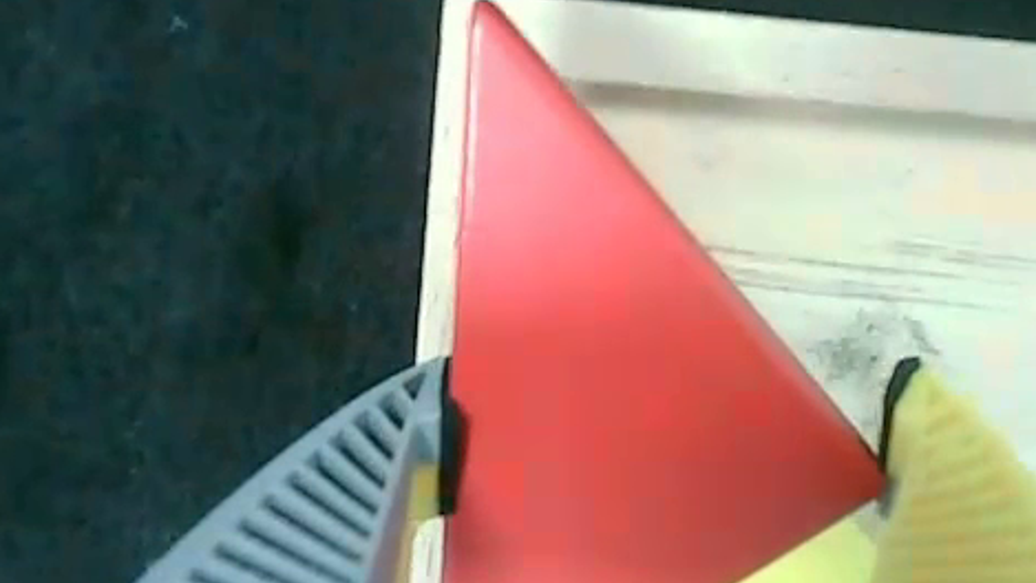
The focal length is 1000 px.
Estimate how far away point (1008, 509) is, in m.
0.100
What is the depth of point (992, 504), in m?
0.101
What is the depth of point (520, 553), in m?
0.124
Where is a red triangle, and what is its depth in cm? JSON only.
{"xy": [575, 491], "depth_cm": 12.1}
